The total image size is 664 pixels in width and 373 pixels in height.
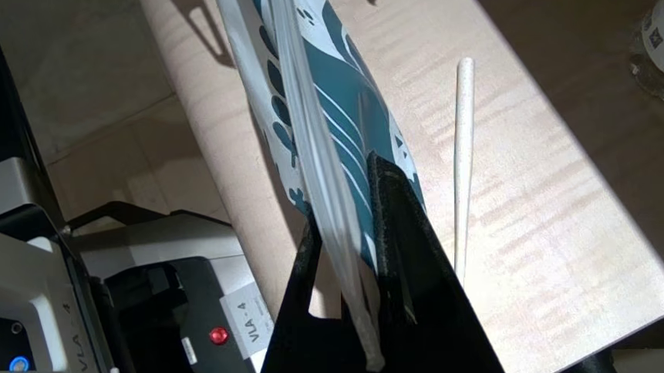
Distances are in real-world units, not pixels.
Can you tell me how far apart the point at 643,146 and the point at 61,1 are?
1.44m

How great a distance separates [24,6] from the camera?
51.76 inches

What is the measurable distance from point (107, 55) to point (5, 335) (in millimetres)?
973

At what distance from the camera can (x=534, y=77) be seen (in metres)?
0.32

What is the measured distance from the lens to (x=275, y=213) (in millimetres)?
298

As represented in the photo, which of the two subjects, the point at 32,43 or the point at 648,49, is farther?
the point at 32,43

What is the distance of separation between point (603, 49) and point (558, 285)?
0.523ft

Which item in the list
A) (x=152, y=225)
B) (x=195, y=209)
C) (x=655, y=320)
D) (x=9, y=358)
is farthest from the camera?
(x=195, y=209)

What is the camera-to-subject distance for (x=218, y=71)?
33.0 centimetres

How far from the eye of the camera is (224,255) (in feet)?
2.66

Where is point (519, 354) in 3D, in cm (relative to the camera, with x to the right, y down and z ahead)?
(10.0, 9.0, 26.8)

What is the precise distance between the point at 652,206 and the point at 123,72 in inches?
47.38

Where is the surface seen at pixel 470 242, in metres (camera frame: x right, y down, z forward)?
(0.079, 0.032, 0.288)

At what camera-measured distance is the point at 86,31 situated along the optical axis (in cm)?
127.1

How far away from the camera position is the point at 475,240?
28.8cm

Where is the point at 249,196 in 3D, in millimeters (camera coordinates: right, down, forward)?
(-51, 6, 305)

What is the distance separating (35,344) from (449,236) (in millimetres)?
348

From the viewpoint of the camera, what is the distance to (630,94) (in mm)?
315

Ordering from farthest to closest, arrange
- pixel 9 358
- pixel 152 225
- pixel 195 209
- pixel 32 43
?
pixel 32 43 > pixel 195 209 > pixel 152 225 > pixel 9 358

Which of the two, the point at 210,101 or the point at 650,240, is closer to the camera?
the point at 650,240

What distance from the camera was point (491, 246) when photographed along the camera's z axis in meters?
0.29

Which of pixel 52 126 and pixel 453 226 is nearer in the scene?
pixel 453 226
